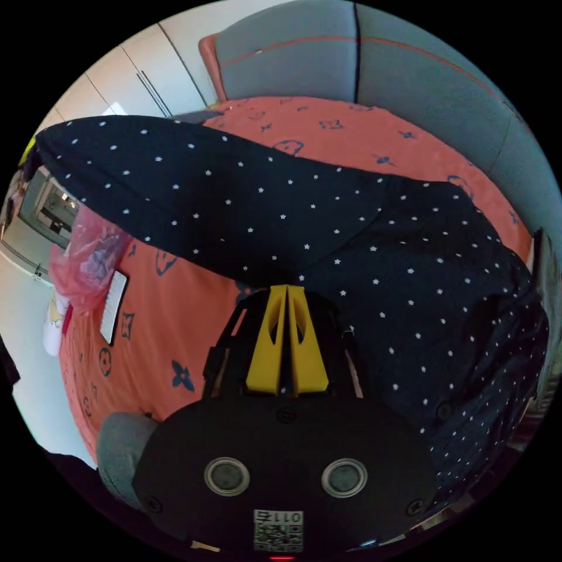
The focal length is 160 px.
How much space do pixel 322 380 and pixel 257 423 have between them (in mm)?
31

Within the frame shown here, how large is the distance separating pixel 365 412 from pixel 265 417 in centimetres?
3.4

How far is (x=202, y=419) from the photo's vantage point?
0.131 feet

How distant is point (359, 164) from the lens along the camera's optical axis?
0.192 m

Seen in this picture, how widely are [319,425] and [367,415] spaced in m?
0.018

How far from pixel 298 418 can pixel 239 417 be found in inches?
0.75

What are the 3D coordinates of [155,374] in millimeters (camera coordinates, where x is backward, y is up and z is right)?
(-168, -121, -174)

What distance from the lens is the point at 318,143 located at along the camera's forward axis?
0.734ft

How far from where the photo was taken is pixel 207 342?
167 millimetres

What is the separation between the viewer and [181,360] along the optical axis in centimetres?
16.8

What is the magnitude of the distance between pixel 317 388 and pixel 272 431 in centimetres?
2.6

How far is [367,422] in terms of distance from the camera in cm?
3.9

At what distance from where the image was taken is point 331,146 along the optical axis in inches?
8.45

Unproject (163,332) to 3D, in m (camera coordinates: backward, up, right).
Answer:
(-0.184, -0.062, -0.158)

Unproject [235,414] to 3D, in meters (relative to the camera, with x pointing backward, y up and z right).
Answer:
(-0.043, -0.042, -0.015)

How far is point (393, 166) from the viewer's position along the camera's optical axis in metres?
0.180

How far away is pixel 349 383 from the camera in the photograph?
0.058m

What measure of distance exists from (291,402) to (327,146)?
1.118ft
